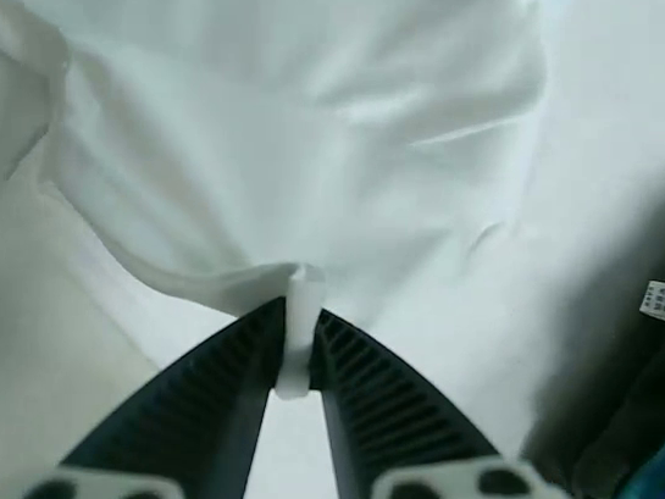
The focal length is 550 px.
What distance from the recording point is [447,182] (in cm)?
20.8

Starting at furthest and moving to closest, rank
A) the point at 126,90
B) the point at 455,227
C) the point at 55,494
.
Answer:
the point at 455,227, the point at 126,90, the point at 55,494

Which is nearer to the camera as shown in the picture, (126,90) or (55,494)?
(55,494)

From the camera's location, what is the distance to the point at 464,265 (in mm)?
214

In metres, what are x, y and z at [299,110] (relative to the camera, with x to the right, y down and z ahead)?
(-0.012, -0.049, 0.194)

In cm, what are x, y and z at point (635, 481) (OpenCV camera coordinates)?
(10.8, 8.2, 19.8)

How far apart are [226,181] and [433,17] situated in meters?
0.096

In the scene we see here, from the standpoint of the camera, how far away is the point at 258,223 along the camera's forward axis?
0.191m

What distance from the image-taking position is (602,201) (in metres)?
0.221

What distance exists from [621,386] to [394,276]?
103 mm

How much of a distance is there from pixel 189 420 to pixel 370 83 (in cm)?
14.2

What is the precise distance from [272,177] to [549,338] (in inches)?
5.10

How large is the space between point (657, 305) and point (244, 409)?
0.601 ft

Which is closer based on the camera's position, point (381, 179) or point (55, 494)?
point (55, 494)

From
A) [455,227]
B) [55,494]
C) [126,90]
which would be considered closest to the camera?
[55,494]

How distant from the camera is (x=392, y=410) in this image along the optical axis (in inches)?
3.87

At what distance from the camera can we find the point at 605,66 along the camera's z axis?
0.701 feet

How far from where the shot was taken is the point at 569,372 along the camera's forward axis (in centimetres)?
22.9

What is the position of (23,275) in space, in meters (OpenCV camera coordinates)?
(-0.104, 0.009, 0.186)

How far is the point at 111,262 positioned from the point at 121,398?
49mm

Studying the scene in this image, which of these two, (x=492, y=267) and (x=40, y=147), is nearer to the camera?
(x=40, y=147)

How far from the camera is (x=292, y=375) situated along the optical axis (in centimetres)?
12.9

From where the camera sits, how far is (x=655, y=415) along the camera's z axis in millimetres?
204
